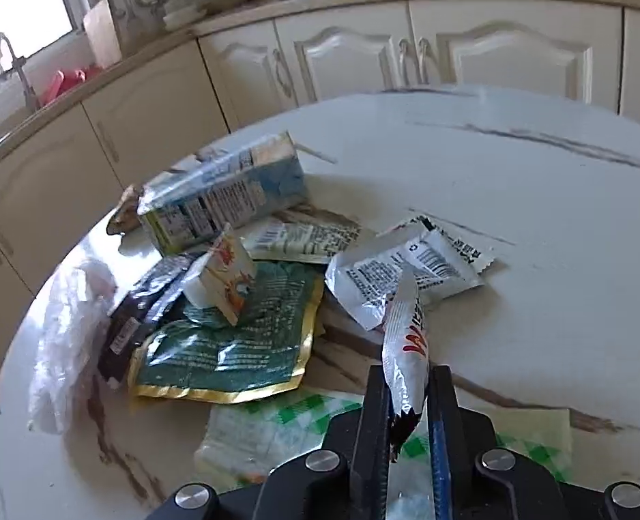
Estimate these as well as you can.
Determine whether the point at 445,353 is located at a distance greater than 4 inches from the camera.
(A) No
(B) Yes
(B) Yes
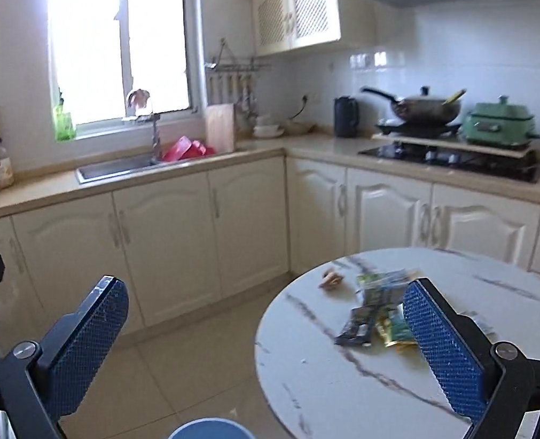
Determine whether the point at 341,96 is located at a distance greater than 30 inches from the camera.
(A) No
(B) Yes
(B) Yes
